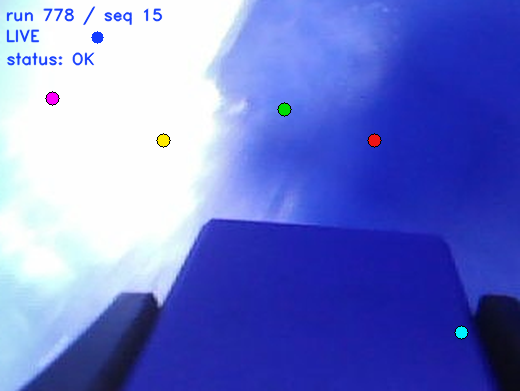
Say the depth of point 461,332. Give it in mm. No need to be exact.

roughly 101 millimetres

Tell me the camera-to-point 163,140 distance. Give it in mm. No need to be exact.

roughly 202 millimetres

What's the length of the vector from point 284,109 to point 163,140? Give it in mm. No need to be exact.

roughly 31 millimetres

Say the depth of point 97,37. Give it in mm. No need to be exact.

roughly 199 millimetres

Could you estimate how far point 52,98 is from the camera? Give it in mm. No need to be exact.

roughly 204 millimetres

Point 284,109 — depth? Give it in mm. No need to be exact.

roughly 196 millimetres

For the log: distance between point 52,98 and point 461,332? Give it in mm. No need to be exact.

roughly 133 millimetres

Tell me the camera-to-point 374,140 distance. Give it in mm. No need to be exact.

roughly 195 millimetres

